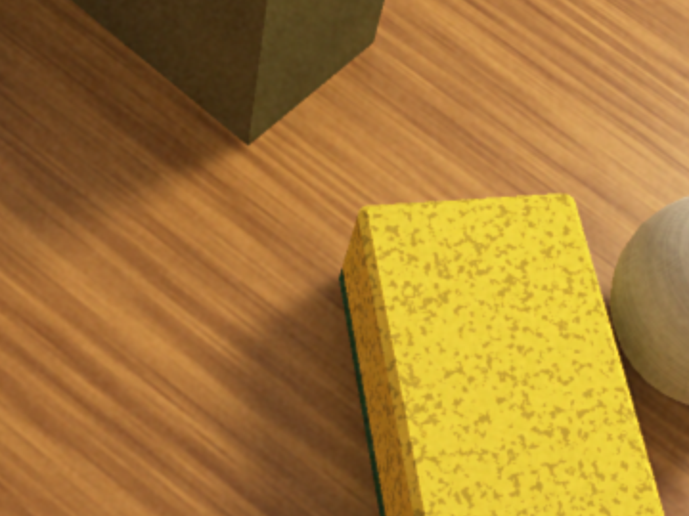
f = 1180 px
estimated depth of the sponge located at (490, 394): 26.8 centimeters
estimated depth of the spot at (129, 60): 34.2 centimeters
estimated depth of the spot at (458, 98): 35.3 centimeters
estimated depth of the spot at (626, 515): 25.8 centimeters
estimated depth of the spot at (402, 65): 35.6 centimeters
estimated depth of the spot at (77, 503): 28.2 centimeters
